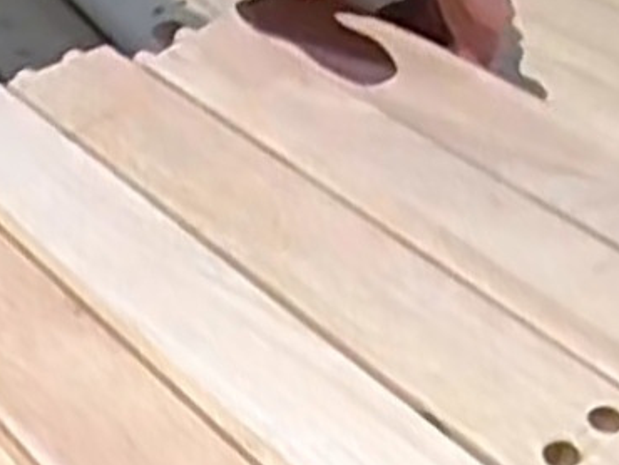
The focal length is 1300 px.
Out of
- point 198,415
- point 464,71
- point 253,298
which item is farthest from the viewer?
point 464,71

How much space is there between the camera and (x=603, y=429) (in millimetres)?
348

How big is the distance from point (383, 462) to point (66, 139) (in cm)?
18.7

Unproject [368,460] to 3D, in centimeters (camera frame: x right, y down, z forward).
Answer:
(1.6, 6.2, 34.8)

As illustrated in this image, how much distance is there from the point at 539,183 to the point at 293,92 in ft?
0.34

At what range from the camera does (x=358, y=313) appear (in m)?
0.39

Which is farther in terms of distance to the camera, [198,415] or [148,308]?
[148,308]

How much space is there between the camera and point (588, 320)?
0.38 meters

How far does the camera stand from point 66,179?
17.73 inches

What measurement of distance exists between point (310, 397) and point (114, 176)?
0.13 metres

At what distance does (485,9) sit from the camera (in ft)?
1.53

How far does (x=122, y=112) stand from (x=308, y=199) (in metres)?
0.09

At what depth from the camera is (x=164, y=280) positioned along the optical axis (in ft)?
1.34

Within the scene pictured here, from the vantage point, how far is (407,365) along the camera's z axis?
0.37 meters

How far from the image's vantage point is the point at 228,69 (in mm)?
503

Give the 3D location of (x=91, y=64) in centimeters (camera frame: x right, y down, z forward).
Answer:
(-8.5, -6.5, 50.7)

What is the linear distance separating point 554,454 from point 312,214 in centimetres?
12.5

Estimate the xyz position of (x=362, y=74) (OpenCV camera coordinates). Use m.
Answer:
(0.020, -0.059, 0.491)

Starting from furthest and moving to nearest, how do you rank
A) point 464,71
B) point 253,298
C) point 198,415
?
point 464,71 > point 253,298 > point 198,415

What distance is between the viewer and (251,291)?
1.316 ft

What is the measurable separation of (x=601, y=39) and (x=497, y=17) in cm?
8.5

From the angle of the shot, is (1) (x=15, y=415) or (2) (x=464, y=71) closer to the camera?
(1) (x=15, y=415)
